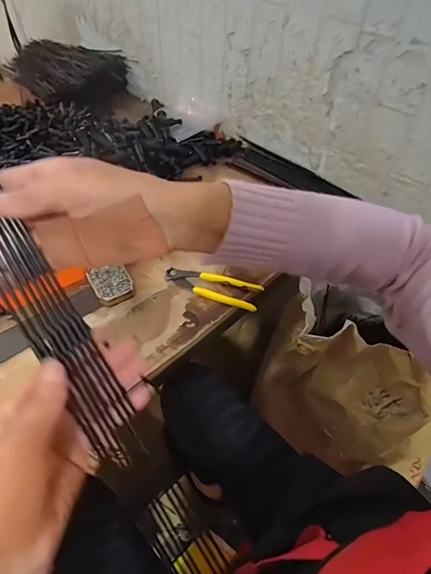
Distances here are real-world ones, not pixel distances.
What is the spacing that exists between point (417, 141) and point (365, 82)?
0.133 metres

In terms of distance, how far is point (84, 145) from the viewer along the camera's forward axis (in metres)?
0.733

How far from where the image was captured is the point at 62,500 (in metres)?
0.237

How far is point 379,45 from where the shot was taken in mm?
565

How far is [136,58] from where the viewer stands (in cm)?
99.9

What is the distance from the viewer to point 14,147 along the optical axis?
74.9 cm

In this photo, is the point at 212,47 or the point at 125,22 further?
the point at 125,22

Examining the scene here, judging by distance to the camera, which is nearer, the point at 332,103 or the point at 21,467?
the point at 21,467

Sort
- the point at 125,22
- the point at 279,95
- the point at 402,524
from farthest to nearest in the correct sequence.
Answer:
the point at 125,22 → the point at 279,95 → the point at 402,524

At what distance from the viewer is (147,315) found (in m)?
0.575

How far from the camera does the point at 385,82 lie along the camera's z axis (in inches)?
23.58

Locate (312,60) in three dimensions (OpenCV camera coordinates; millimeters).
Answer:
(179, -419, 668)

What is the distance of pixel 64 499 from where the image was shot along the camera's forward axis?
0.780ft

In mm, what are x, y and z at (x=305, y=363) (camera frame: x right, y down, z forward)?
(161, 138, 647)

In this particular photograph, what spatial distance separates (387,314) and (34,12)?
153.5 cm

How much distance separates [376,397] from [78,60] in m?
1.141

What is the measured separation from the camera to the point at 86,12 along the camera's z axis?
104.5 cm

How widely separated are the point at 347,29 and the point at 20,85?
0.944 meters

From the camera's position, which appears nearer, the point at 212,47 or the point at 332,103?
the point at 332,103

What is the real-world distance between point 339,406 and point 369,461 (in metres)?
0.194

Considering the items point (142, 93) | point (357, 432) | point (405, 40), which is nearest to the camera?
point (405, 40)

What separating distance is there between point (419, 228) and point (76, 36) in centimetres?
133.0

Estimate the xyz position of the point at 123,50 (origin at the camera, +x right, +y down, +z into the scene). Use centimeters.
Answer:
(-25.7, -66.2, 101.4)
